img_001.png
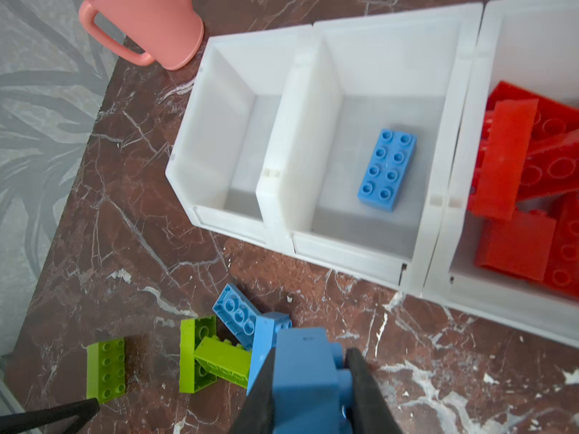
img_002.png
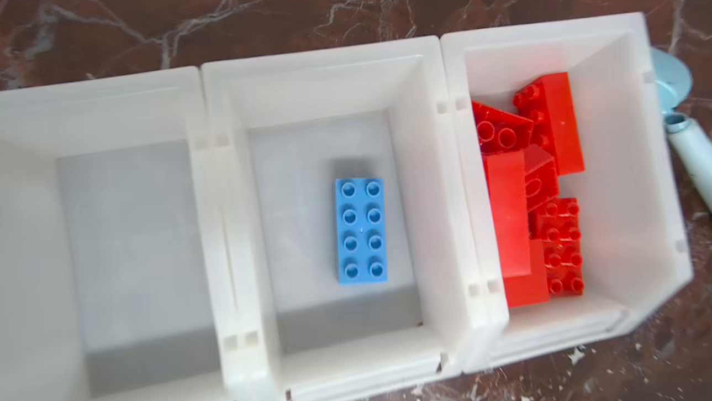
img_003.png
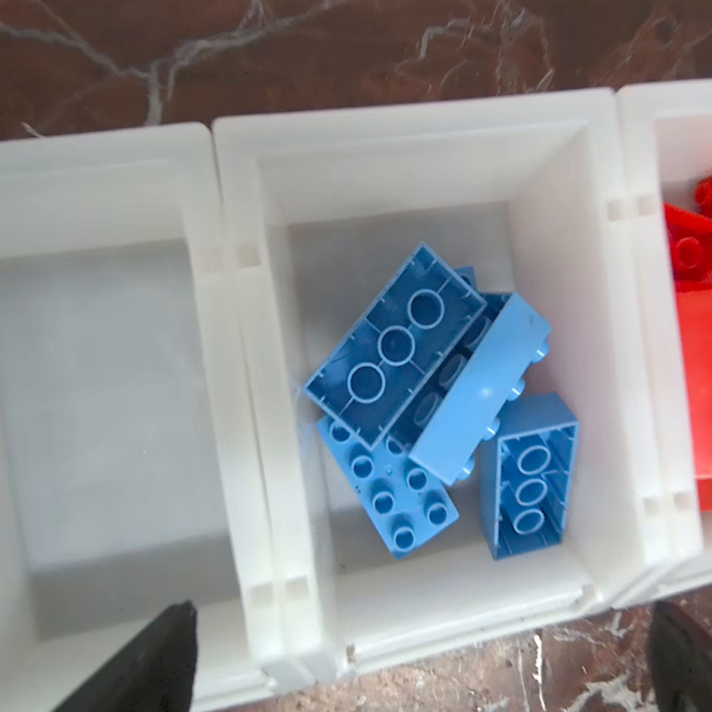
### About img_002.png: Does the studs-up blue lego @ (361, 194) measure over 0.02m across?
Yep.

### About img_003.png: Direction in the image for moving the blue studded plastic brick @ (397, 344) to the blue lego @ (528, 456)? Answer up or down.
Down.

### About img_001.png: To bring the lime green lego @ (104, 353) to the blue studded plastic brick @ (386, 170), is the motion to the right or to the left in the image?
Right.

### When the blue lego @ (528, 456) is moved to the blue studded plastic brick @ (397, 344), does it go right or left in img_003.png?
Left.

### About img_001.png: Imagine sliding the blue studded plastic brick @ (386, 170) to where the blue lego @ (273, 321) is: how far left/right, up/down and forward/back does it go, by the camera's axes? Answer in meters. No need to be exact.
Left by 0.10m, down by 0.12m and forward by 0.00m.

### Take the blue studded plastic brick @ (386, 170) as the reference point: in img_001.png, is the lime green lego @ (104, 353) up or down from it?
Down.

